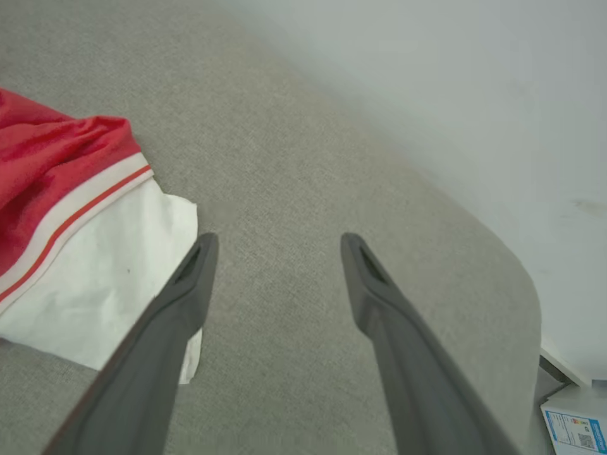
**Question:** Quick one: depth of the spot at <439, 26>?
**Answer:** 39.2 centimetres

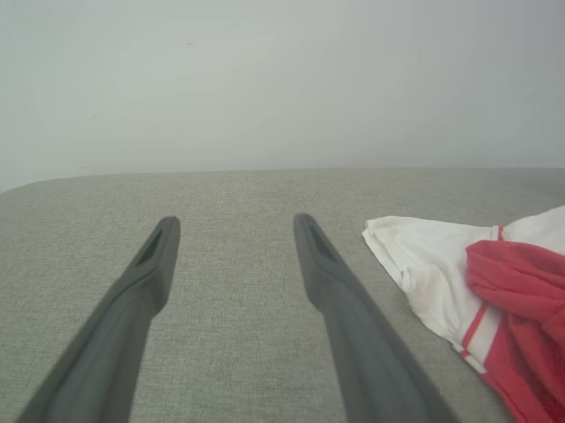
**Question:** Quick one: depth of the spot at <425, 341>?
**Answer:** 19.6 centimetres

